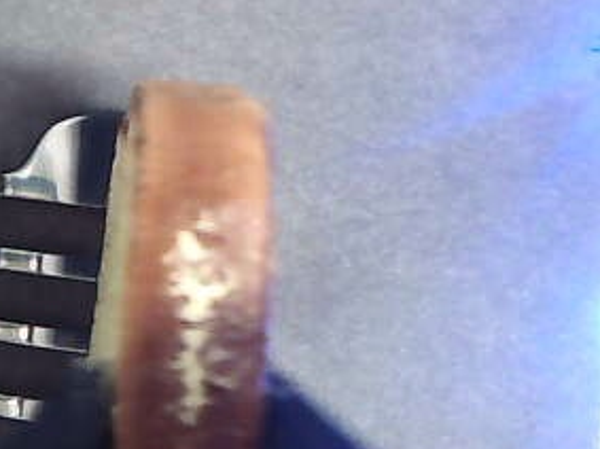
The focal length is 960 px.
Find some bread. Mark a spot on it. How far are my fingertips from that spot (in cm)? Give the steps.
Where the fingertips would meet: pixel (178, 394), depth ≈ 13.3 cm
Bread: pixel (179, 325), depth ≈ 9.1 cm
Ahead = object depth - fingertip depth = 9.1 - 13.3 = -4.2 cm
Right of the fingertips ≈ 0.0 cm
Down from the fingertips ≈ -1.5 cm
Straight-line distance = √(ahead² + right² + down²) = √((-4.2)² + 0.0² + (-1.5)²) = 4.5 cm
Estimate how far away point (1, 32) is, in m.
0.26
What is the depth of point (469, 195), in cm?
24.7
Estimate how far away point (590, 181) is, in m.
0.24
